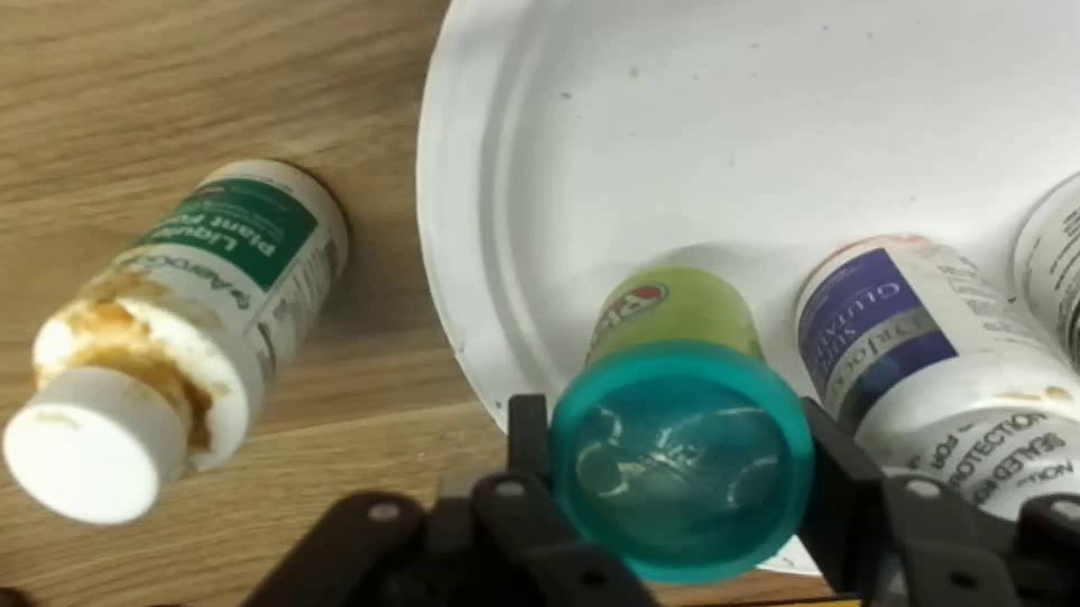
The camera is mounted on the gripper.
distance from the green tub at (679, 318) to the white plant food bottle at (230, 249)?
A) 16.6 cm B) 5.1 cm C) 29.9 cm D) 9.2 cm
D
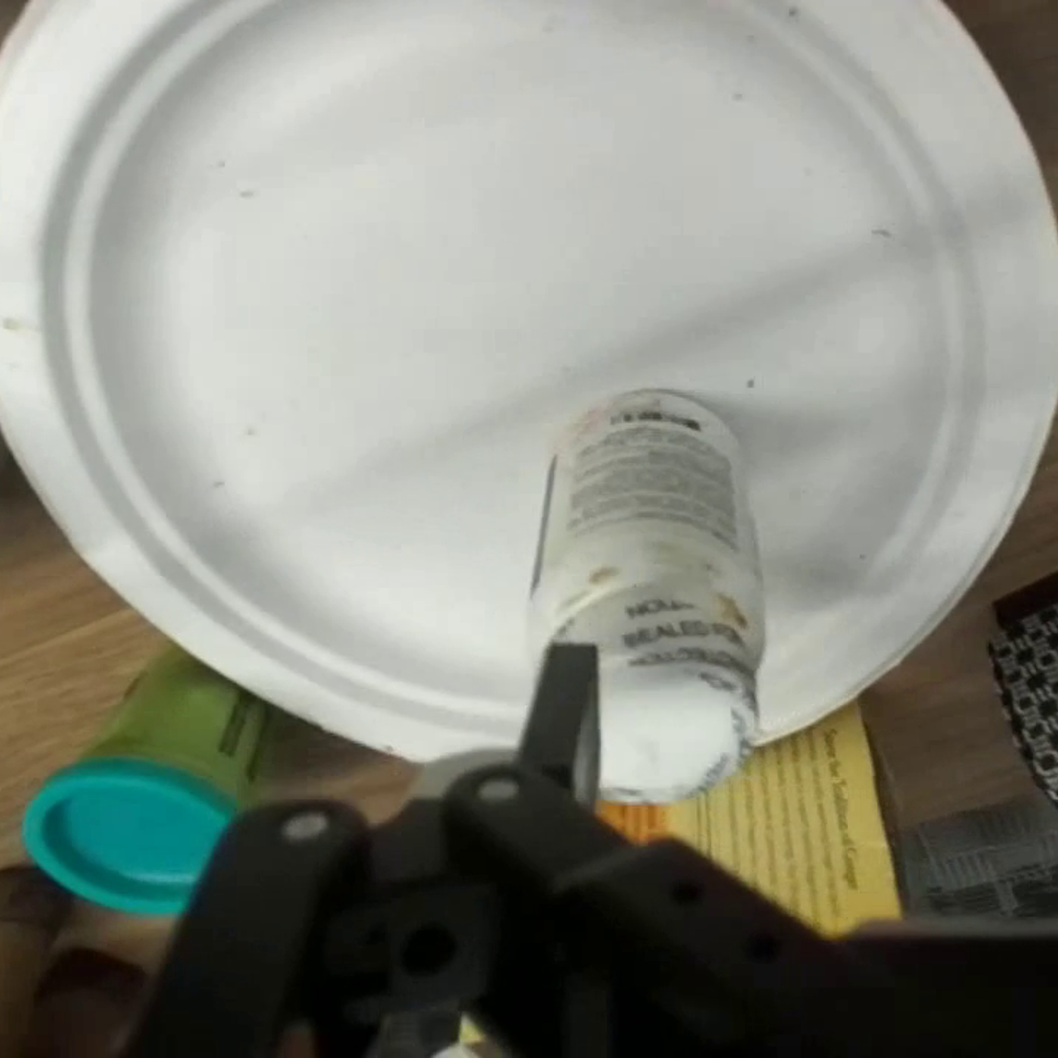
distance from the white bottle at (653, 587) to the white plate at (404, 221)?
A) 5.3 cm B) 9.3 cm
B
